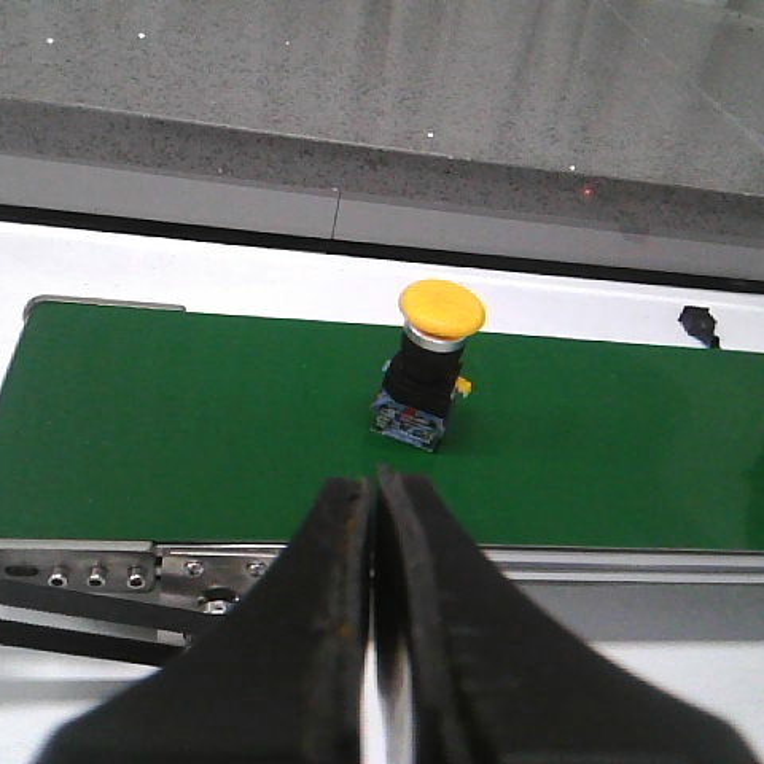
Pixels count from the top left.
<question>Any idea how wide the yellow button at (x=441, y=309) is?</question>
<answer>0.036 m.</answer>
